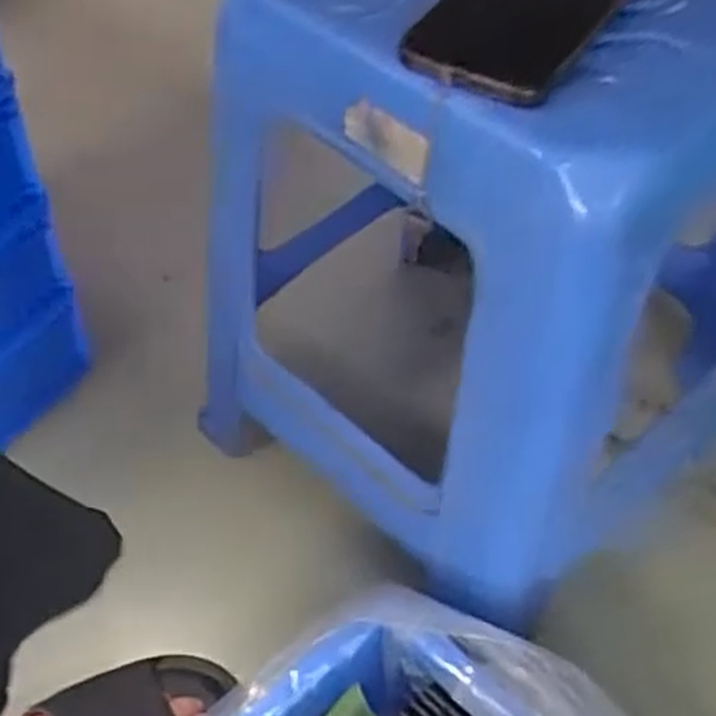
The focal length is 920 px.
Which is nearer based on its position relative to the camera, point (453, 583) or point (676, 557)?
point (453, 583)

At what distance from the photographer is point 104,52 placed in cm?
147.0

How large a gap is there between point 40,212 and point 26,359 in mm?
155

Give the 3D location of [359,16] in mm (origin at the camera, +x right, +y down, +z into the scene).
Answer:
(0, -175, 498)

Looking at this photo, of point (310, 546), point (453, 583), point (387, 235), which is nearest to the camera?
point (453, 583)

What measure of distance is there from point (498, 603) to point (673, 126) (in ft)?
1.155

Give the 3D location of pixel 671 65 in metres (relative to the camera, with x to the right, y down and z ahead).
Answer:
(0.149, -0.139, 0.474)

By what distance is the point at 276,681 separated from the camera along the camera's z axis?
0.590m

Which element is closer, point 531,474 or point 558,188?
point 558,188

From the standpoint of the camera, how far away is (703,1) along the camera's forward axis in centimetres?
49.1

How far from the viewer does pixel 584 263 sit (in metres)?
0.489

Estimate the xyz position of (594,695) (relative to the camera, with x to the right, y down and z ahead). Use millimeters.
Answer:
(148, 212, 570)

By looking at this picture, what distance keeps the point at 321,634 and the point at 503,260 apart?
278mm

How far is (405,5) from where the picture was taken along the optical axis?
0.505 meters

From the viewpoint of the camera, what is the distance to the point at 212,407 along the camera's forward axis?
827 millimetres

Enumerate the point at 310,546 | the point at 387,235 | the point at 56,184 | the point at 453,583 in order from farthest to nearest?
the point at 56,184 → the point at 387,235 → the point at 310,546 → the point at 453,583

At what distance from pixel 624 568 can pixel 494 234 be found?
0.423m

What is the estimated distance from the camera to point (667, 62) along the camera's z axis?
0.476 metres

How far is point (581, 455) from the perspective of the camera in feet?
1.934

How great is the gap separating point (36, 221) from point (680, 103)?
0.491 m

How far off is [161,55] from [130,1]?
85 millimetres

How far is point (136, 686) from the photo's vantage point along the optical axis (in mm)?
621
